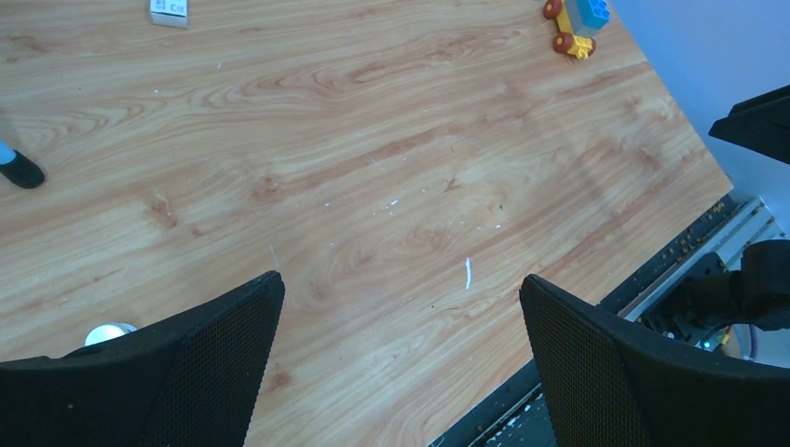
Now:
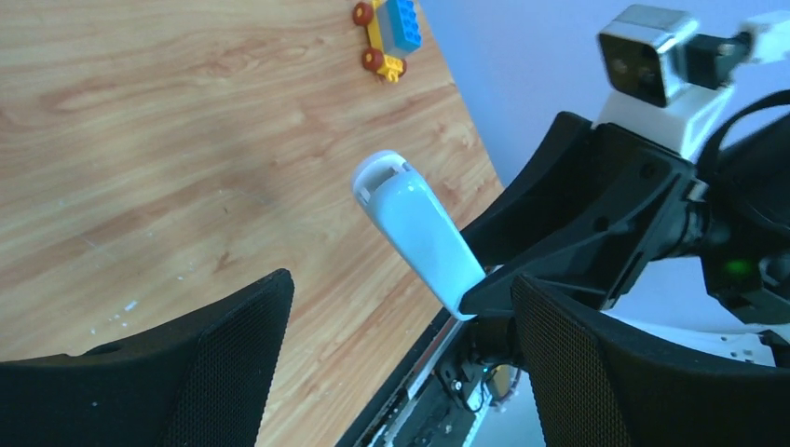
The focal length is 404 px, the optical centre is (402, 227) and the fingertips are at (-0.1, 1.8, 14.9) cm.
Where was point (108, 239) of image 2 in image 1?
[382, 158]
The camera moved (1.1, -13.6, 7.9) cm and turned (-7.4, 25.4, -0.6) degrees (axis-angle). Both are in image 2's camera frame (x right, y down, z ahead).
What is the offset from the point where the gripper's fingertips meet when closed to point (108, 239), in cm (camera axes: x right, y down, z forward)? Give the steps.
In image 1: (382, 158)
Lens distortion: small
Corrected for the turn = (382, 158) rotated by (7.4, -25.4, 0.6) degrees = (182, 87)
Shift in y = 87 - 239 = -152 px
Pixels from centre = 87 - 227 = -140 px
Depth = (focal length · move down - pixels from centre · move ahead) / shift = (404 · (-13.6) - (-140) · 7.9) / (-152) = (-5494.4 - (-1106)) / (-152) = -4388.4 / (-152) = 28.9 cm
Right of the camera ≈ -21.3 cm
Down from the camera ≈ 0.9 cm
From the fingertips = (right, down, depth) - fingertips = (-21.3, 0.9, 28.9) - (-0.1, 1.8, 14.9) = (-21.2, -0.9, 14.0) cm
Would the fingertips close on that exact spot? no
